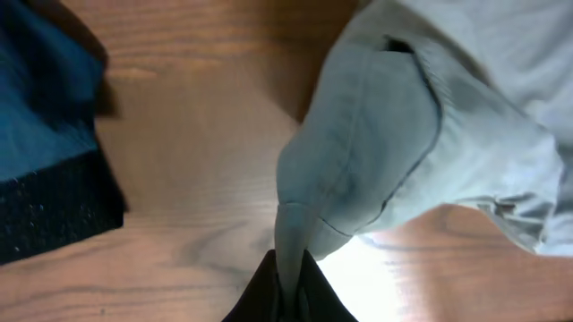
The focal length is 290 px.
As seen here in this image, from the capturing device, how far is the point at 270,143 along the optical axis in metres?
0.326

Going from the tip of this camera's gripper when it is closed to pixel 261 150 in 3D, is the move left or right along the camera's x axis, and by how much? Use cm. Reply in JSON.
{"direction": "left", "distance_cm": 2.9}

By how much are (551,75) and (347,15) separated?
0.212 metres

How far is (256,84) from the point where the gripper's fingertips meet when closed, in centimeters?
25.1

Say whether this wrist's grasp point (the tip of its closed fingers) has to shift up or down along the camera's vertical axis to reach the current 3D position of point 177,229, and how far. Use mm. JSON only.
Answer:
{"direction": "down", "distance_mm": 47}

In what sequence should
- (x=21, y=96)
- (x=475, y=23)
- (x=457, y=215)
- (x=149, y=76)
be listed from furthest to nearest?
(x=457, y=215)
(x=149, y=76)
(x=475, y=23)
(x=21, y=96)

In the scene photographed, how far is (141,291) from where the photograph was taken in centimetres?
36.2

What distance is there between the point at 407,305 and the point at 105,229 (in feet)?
1.198

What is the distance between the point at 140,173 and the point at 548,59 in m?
0.446

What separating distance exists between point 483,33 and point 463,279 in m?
0.280

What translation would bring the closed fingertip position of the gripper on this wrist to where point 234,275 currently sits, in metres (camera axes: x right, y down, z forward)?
(-0.066, 0.106, 0.261)

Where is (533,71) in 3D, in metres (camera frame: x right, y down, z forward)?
(0.243, -0.090, 0.286)

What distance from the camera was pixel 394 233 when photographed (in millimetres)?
345

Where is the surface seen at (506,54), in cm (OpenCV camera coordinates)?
(21.3, -10.5, 28.2)

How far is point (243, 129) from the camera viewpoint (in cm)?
32.4

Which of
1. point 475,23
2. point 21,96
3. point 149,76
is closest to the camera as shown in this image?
point 21,96

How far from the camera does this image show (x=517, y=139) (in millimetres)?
278

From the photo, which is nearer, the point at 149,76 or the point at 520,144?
the point at 520,144

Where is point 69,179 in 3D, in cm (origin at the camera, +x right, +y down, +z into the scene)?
(-22.2, 1.8, 29.2)

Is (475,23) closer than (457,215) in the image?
Yes

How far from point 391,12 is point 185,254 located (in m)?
0.345

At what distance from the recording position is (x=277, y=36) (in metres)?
0.305

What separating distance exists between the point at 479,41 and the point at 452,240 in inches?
8.68

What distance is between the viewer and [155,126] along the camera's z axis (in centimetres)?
32.4

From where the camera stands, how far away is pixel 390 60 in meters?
0.264

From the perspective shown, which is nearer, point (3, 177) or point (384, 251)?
point (3, 177)

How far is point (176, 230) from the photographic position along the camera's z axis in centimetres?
34.7
